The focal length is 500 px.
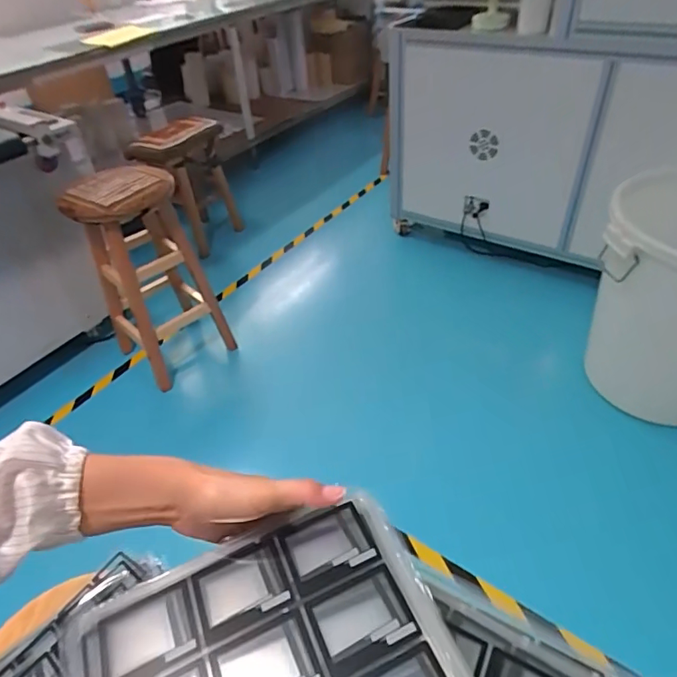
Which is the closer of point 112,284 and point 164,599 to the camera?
point 164,599

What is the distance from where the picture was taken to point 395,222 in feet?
7.24

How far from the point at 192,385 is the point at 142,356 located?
0.781 ft

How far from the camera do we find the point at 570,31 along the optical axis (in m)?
1.39

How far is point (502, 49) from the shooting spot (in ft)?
5.28

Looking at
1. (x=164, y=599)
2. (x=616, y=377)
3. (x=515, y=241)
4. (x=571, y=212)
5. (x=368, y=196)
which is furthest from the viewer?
(x=368, y=196)

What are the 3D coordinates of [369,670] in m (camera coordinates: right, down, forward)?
(0.018, 0.199, 0.297)

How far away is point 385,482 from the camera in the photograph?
6.982 ft

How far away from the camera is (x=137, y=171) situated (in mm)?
1443

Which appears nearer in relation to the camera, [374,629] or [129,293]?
[374,629]

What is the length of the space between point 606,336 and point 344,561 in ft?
4.15

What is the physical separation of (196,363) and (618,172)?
1.57 meters

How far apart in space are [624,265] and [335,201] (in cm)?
161.1

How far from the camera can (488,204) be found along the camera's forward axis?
193.5 cm

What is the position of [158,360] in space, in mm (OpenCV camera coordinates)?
(-585, 70, 1612)

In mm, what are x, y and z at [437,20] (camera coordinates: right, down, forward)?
(385, -1231, 1926)

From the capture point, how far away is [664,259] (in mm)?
1100

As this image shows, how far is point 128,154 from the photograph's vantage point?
2283 mm

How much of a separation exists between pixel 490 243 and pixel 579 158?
50.7 centimetres

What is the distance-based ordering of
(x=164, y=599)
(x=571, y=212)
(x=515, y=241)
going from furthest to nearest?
(x=515, y=241)
(x=571, y=212)
(x=164, y=599)

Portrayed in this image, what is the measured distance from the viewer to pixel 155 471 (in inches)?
13.57

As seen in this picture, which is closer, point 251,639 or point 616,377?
point 251,639

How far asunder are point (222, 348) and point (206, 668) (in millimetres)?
1653
